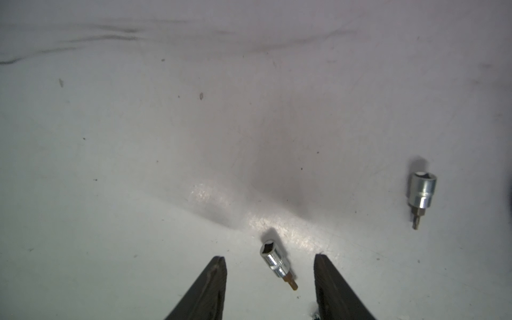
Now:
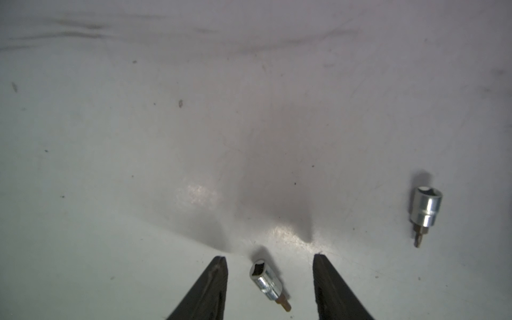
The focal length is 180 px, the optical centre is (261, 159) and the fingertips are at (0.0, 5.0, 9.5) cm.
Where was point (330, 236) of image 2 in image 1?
[333, 218]
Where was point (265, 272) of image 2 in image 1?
[274, 250]
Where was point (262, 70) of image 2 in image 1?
[273, 66]
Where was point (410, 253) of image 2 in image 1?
[409, 235]
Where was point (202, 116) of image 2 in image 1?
[219, 107]
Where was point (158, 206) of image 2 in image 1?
[178, 189]
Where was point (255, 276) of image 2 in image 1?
[264, 254]
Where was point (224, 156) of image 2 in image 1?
[238, 144]
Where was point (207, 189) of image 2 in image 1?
[222, 173]
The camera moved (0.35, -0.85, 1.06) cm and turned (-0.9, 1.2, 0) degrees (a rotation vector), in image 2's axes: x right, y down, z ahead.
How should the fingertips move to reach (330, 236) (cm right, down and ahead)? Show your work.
In image 1: (333, 218)
Lens distortion: small
With the camera's turn undone = (333, 218) rotated by (0.9, -1.2, 0) degrees = (328, 214)
Parallax in y = 214 - 236 = -22 px
Pixels from centre = 214 - 159 = 55 px
Depth = (focal length * move down - pixels from centre * move ahead) / parallax = (180 * (-0.85) - 55 * 1.06) / (-22) = (-153 - 58.3) / (-22) = -211.3 / (-22) = 9.6 cm
Right of the camera ≈ 3.7 cm
Down from the camera ≈ 3.8 cm
From the fingertips = (right, down, depth) - fingertips = (3.7, 3.8, 9.6) - (0.0, 5.0, 9.5) = (3.7, -1.2, 0.1) cm
Between the fingers? maybe
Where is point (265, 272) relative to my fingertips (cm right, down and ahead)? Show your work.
In image 1: (274, 250)
Lens distortion: small
With the camera's turn undone = (274, 250) rotated by (0.9, -1.2, 0) degrees = (270, 246)
Parallax in y = 246 - 272 = -26 px
Pixels from centre = 246 - 159 = 87 px
Depth = (focal length * move down - pixels from centre * move ahead) / parallax = (180 * (-0.85) - 87 * 1.06) / (-26) = (-153 - 92.22) / (-26) = -245.22 / (-26) = 9.4 cm
Right of the camera ≈ 0.2 cm
Down from the camera ≈ 5.5 cm
From the fingertips = (right, down, depth) - fingertips = (0.2, 5.5, 9.4) - (0.0, 5.0, 9.5) = (0.2, 0.5, -0.1) cm
Between the fingers? yes
